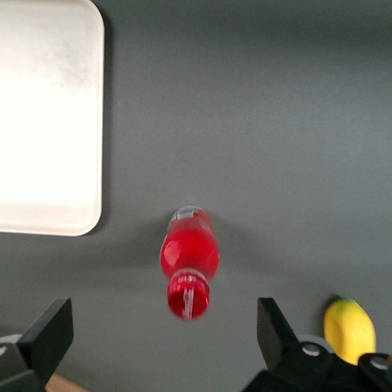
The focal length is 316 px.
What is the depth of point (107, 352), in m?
0.410
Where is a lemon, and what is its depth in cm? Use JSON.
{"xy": [349, 331], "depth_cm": 35.3}
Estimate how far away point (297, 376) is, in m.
0.082
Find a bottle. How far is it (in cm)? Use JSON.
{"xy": [189, 260], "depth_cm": 23.8}
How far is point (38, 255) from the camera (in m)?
0.390
